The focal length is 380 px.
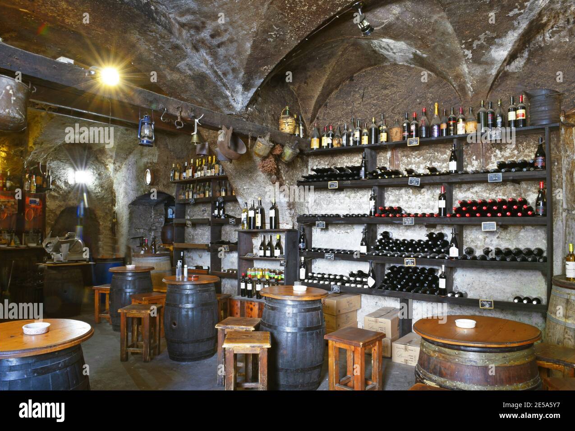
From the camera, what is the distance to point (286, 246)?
17.3 feet

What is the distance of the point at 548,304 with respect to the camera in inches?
144

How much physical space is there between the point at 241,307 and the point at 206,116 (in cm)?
265

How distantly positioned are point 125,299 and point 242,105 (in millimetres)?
2993

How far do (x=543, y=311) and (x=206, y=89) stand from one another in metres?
4.28

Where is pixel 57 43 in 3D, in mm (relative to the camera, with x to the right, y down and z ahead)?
(-2705, -2020, 4526)

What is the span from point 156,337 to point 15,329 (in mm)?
2308

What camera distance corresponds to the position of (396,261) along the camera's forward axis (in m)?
4.54

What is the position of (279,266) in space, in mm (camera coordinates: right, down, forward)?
(-115, 758, 5747)

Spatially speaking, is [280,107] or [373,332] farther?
[280,107]

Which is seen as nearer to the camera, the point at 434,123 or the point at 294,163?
the point at 434,123

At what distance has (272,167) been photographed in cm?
511

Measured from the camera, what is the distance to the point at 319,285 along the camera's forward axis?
5142 millimetres

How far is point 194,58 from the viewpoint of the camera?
4220 mm

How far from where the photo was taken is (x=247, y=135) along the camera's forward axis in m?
4.81

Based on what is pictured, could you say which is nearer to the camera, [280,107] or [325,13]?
[325,13]

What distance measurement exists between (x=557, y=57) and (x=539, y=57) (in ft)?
0.55

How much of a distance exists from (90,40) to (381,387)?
471cm

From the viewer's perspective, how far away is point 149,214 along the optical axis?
30.5ft

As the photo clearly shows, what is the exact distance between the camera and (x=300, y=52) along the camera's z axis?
474cm

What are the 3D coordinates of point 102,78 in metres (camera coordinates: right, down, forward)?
(-1.53, -1.13, 3.18)

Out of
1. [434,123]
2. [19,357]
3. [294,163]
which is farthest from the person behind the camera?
[294,163]

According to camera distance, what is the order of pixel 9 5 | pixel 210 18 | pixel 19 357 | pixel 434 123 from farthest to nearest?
pixel 434 123, pixel 210 18, pixel 9 5, pixel 19 357
